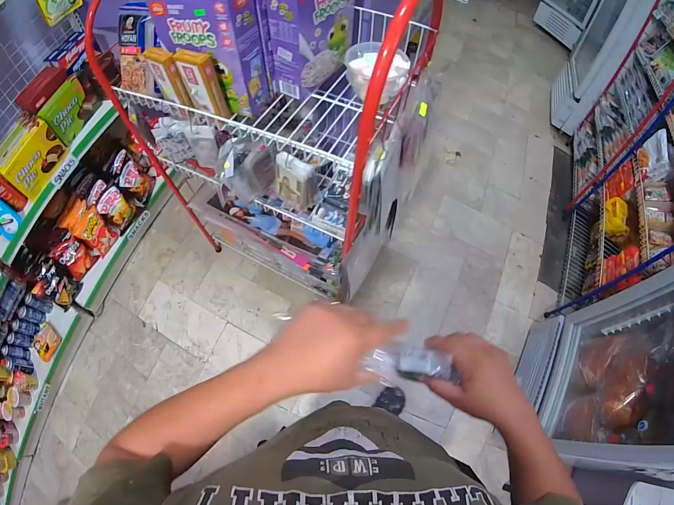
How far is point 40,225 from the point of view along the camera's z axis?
111.7 cm

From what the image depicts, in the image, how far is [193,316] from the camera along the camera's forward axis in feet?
4.430

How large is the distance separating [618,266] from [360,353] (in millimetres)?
1254

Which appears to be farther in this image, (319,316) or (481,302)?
(481,302)

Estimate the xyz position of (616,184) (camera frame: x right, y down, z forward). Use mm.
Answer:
(1285, -324, 1145)

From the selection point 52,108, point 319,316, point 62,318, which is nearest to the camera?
point 319,316

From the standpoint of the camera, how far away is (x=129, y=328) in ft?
4.319

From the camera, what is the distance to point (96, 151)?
1.212 m

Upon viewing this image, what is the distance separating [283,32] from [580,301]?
1663mm

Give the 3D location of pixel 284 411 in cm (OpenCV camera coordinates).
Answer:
(-19.4, 60.4, 119.3)

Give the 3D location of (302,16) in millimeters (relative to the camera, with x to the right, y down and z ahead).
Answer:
(-46, -365, 433)

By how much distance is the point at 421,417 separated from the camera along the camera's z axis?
1.189m

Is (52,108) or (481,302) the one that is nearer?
(52,108)

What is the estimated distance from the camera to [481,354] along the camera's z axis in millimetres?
343

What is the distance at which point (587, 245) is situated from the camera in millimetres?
1514

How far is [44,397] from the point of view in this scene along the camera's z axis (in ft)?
3.397

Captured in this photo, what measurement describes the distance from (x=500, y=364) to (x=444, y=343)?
7.1 centimetres

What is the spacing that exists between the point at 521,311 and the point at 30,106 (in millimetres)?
2238

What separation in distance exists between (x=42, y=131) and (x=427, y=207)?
1685 millimetres

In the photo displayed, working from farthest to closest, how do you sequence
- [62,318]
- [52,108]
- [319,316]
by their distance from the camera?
1. [62,318]
2. [52,108]
3. [319,316]

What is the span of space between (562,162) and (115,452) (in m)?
2.443

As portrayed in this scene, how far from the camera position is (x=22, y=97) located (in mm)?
780
